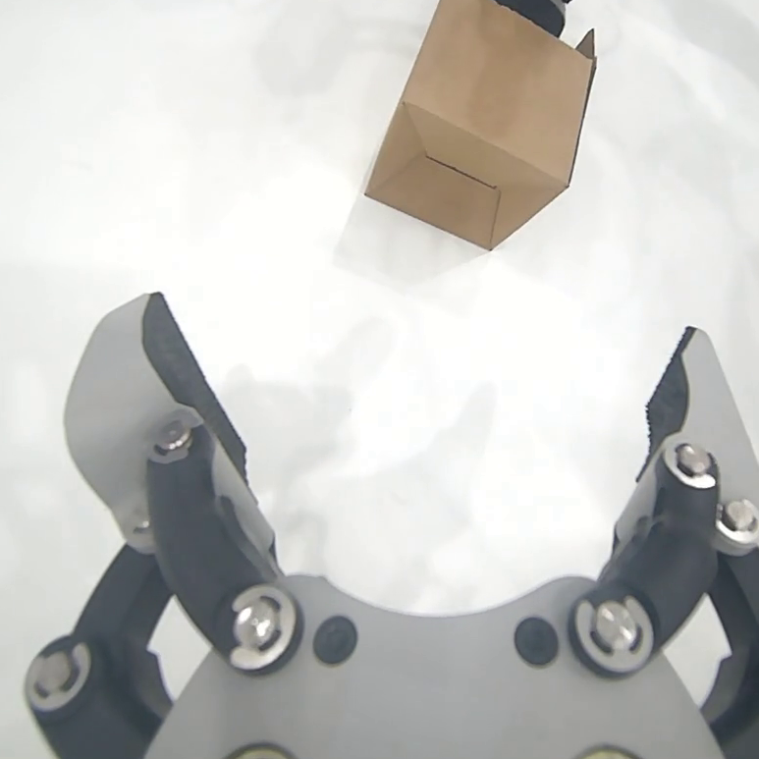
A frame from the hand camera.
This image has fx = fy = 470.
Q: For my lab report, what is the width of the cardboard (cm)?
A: 8.2
